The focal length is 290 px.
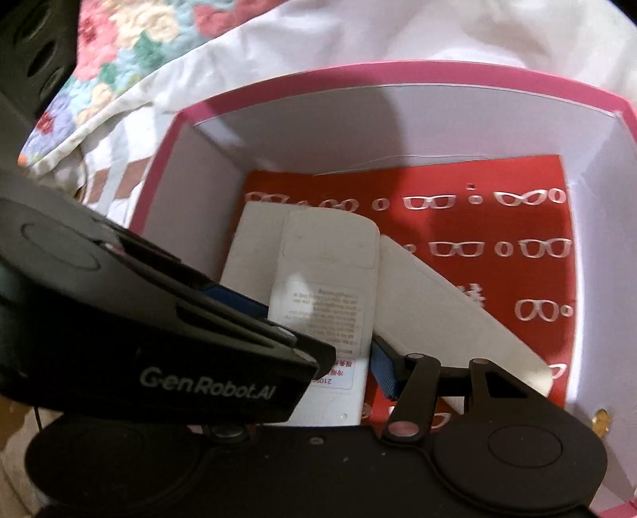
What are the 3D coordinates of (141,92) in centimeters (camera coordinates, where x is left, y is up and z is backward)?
(22.9, 24.4, -29.0)

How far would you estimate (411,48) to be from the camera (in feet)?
0.56

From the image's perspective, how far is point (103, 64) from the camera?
0.810 ft

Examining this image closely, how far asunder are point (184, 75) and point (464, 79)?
0.932ft

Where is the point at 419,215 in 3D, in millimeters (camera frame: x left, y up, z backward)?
(-62, 36, -165)

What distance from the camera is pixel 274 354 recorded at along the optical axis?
0.07m

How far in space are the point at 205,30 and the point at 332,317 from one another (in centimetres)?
27.1

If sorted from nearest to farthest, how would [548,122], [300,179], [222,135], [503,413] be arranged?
[503,413] < [548,122] < [222,135] < [300,179]

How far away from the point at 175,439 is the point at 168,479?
0.039 ft

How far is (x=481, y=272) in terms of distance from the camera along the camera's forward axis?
14.1 cm

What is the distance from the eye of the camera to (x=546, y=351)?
0.11 m

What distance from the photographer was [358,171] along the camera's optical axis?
0.19m

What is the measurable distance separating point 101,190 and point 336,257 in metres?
0.49

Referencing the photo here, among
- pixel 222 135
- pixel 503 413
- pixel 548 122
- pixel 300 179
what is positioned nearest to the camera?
pixel 503 413

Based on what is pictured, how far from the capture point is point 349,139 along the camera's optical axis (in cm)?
16.8

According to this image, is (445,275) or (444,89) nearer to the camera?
(444,89)

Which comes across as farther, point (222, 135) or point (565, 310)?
point (222, 135)

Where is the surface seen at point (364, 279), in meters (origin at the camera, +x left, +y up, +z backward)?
(-0.021, -0.001, -0.126)

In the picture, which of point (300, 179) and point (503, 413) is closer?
point (503, 413)

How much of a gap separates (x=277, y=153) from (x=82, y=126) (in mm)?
404

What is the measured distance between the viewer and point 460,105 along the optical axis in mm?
121

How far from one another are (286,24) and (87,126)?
38.2cm

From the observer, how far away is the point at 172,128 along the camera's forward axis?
0.16m
